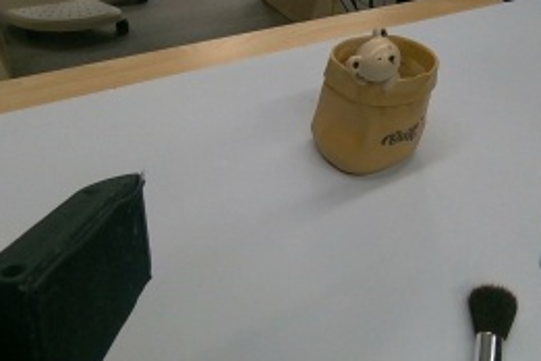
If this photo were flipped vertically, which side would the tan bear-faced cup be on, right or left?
right
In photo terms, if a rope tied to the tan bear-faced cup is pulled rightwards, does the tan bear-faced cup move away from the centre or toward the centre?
away from the centre
